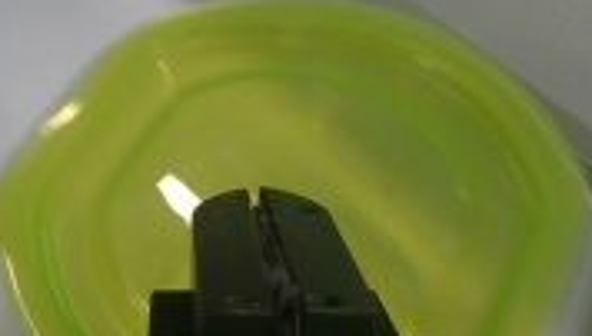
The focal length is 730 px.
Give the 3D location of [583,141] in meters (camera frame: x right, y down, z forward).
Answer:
(0.076, -0.007, 0.208)

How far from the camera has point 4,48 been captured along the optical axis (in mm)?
250

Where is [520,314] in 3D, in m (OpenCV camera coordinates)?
(0.052, 0.035, 0.178)

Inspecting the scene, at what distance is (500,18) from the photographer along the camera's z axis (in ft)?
0.748

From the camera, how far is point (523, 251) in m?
0.184

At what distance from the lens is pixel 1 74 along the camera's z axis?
0.242 metres

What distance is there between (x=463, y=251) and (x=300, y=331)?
0.120 metres

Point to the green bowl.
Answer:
(304,168)

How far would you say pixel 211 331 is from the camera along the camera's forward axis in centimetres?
7.7

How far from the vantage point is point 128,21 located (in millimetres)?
255

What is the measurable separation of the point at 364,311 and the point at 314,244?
16 millimetres

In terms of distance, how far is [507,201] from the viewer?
7.47 inches

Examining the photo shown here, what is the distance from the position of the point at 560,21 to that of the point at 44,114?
161mm

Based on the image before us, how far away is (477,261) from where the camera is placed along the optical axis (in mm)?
188
